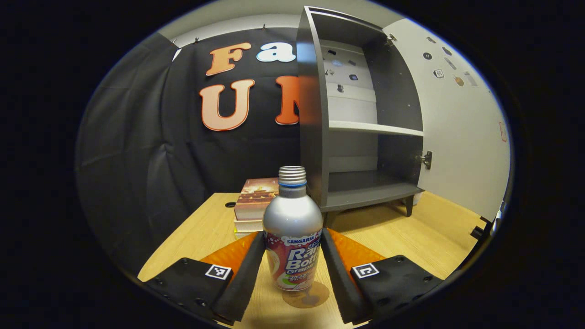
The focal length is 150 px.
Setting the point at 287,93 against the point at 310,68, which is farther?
the point at 287,93

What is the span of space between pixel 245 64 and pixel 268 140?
0.558 metres

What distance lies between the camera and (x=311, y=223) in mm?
110

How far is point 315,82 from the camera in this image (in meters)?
0.279

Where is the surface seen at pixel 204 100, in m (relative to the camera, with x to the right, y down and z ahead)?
(-0.497, -0.425, 0.641)

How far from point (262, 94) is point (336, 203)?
0.671 metres

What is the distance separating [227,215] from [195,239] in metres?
0.181

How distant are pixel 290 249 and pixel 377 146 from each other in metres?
0.608

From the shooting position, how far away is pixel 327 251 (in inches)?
4.01

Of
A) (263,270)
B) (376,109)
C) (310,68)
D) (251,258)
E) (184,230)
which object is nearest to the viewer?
(251,258)

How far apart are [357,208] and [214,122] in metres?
0.824

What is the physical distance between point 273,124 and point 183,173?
2.058 ft

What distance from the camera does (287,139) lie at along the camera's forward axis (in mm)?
708

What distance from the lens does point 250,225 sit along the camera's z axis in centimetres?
34.8

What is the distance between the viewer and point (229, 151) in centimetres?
71.6

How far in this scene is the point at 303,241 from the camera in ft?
0.349

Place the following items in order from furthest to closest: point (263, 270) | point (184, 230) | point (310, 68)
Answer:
point (184, 230) → point (310, 68) → point (263, 270)

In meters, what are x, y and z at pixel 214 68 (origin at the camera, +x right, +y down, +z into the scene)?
(-0.466, -0.673, 0.596)

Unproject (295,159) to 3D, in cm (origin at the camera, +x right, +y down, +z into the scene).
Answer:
(1.9, -4.0, 73.0)

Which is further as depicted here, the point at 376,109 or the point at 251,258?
the point at 376,109

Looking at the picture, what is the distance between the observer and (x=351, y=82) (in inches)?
20.50

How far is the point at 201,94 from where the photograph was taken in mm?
628

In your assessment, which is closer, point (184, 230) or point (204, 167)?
point (184, 230)
